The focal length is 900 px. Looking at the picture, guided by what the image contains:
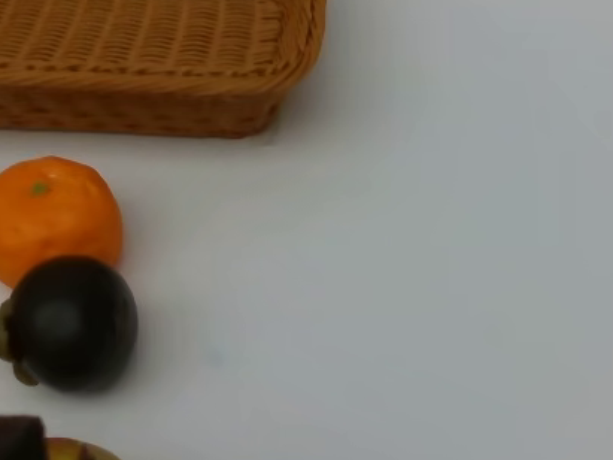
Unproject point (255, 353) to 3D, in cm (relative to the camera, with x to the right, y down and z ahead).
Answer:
(-2.5, 6.1, 44.4)

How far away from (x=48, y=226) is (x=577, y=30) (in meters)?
0.380

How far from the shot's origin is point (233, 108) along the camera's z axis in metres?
0.515

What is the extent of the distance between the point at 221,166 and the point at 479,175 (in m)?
0.152

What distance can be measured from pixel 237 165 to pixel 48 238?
0.133 meters

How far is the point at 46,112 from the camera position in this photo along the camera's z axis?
20.98 inches

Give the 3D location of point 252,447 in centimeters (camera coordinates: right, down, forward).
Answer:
(-2.4, 9.8, 40.9)

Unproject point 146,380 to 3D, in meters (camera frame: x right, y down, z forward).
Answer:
(-0.077, 0.072, 0.436)

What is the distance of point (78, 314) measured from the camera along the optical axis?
39.8cm

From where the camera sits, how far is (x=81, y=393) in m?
0.432

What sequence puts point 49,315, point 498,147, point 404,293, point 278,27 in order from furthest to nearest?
point 278,27 > point 498,147 > point 404,293 > point 49,315

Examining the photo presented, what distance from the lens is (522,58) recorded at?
1.950ft

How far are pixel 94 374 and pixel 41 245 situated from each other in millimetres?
75

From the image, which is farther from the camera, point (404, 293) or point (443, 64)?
point (443, 64)

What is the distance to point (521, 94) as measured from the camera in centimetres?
57.0

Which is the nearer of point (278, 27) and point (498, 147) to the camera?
point (498, 147)

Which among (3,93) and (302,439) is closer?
(302,439)

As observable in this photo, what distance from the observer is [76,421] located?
1.383 feet

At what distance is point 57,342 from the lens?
39.4cm

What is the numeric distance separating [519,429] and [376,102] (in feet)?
0.788

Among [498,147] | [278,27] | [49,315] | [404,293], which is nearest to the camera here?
[49,315]

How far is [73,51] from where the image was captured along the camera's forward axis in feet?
2.006

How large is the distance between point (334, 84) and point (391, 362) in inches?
8.56
